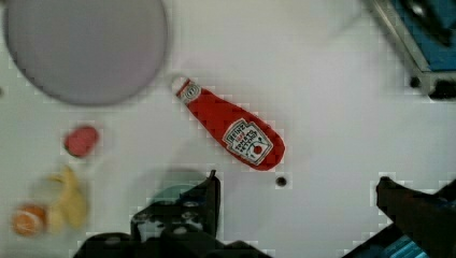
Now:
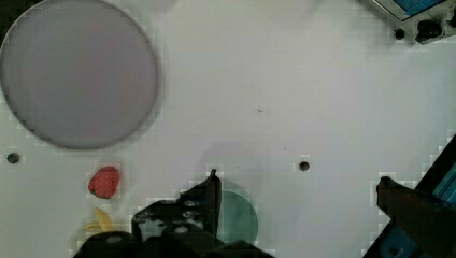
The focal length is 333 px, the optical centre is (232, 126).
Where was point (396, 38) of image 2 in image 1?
[410, 85]
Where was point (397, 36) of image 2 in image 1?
[412, 83]
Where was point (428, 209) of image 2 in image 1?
on the gripper
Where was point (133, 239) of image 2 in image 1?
on the gripper
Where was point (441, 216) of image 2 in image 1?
on the gripper
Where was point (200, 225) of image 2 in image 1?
on the gripper
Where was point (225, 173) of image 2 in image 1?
[204, 169]
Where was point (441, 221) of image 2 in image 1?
on the gripper
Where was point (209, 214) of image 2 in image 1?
on the gripper
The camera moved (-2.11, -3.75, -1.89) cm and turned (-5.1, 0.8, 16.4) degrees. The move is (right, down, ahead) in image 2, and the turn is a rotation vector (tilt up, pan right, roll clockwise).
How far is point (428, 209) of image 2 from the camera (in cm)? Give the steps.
In image 1: it moves with the camera, so can't triangulate
Estimated depth ≈ 12.9 cm
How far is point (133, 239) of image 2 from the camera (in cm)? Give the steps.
In image 1: it moves with the camera, so can't triangulate
Estimated depth ≈ 9.8 cm
